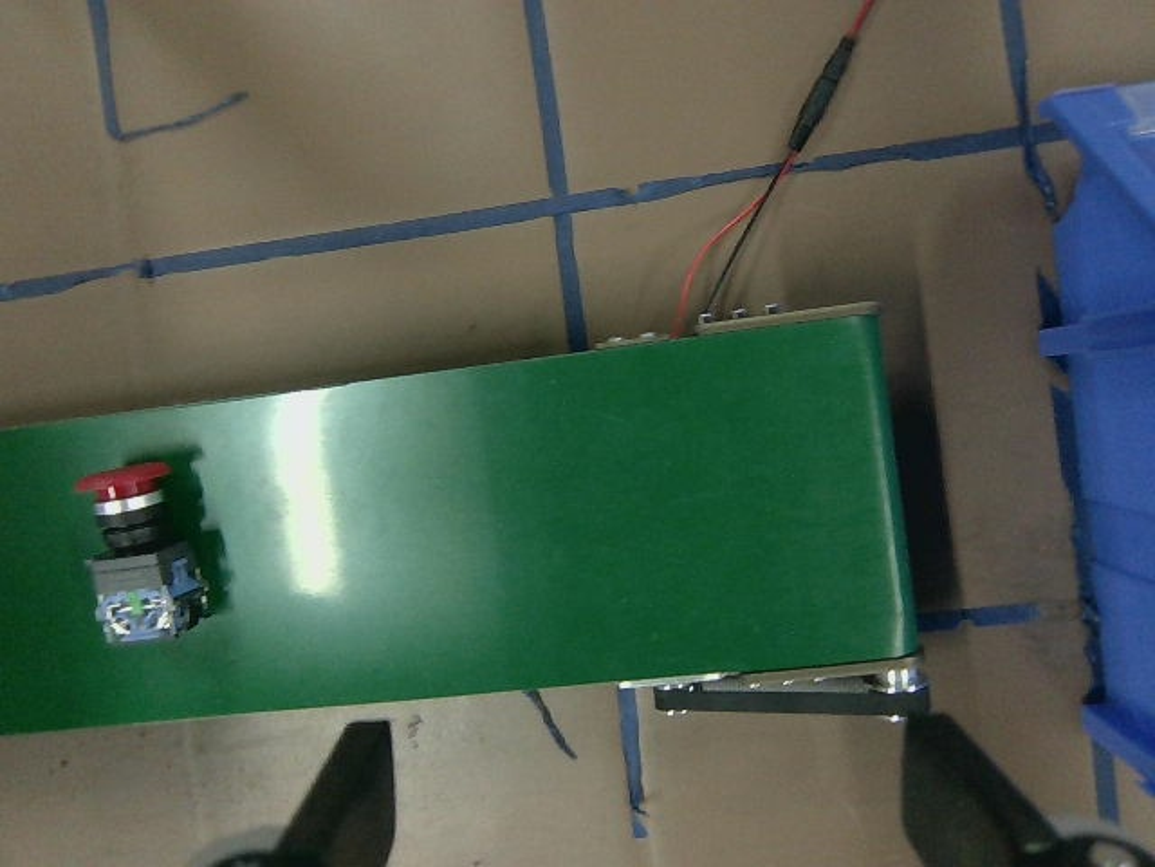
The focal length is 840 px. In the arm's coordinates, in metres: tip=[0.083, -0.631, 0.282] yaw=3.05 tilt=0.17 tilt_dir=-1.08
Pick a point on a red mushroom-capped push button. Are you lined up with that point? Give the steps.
Red mushroom-capped push button: pixel (134, 479)
Going straight down, the gripper lands at: (657, 576)
Offset right in the picture ≈ -0.238 m
Offset up in the picture ≈ 0.049 m
Picture right, in the arm's axes = (cos(yaw), sin(yaw)) = (cos(3.05), sin(3.05)) = (-0.996, 0.091)
Picture up, in the arm's axes = (-sin(yaw), cos(yaw)) = (-0.091, -0.996)
Move = offset right × picture right + offset up × picture up = -0.238 × (-0.996, 0.091) + 0.049 × (-0.091, -0.996) = (0.233, -0.070) m
New position = tip + move = (0.083, -0.631) + (0.233, -0.070) = (0.316, -0.701) m
Length of the move = √(0.233² + (-0.070)²) = 0.243 m
Lined up (within 0.02 m)? 0.243 ≥ 0.02, so no
